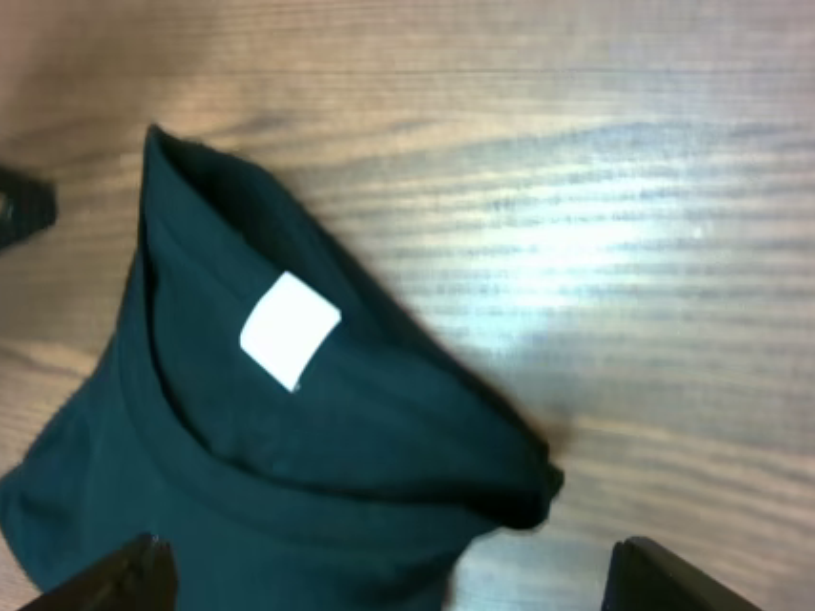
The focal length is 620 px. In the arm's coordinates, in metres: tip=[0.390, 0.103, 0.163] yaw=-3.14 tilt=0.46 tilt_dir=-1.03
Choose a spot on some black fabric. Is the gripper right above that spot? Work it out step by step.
Black fabric: at (321, 493)
Where the gripper would land: (488, 416)
Error right in the image ≈ -0.073 m
Error up in the image ≈ -0.038 m
Image right, in the arm's axes = (cos(yaw), sin(yaw)) = (cos(-3.14), sin(-3.14)) = (-1.000, -0.002)
Image up, in the arm's axes = (-sin(yaw), cos(yaw)) = (0.002, -1.000)
Move = error right * image right + error up * image up = -0.073 * (-1.000, -0.002) + (-0.038) * (0.002, -1.000) = (0.073, 0.038) m
New position = tip + move = (0.390, 0.103) + (0.073, 0.038) = (0.463, 0.141) m
Distance to move = sqrt(0.073^2 + 0.038^2) = 0.082 m
Lined up (within 0.02 m)? 0.082 >= 0.02, so no
